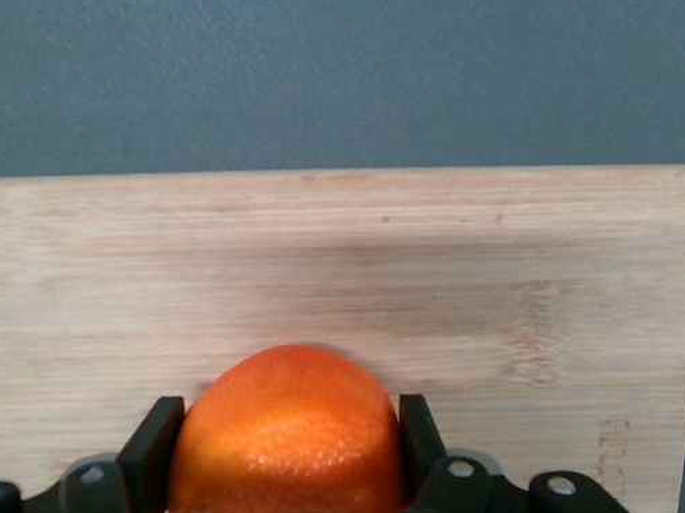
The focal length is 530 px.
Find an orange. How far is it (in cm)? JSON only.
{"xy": [287, 468], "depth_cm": 12.2}
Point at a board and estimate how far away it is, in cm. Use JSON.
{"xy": [530, 298], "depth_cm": 17.0}
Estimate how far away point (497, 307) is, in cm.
17.1
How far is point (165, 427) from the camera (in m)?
0.141
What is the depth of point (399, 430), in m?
0.144
